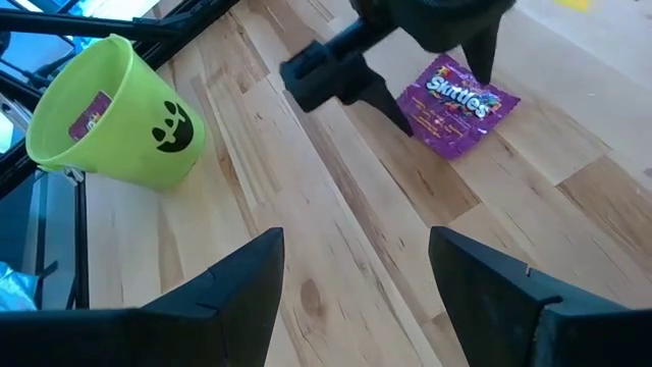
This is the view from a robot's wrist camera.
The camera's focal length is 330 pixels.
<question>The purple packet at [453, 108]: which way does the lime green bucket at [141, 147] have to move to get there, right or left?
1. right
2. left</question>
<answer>1</answer>
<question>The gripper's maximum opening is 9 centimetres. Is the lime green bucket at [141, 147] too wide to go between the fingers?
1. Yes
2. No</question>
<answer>1</answer>
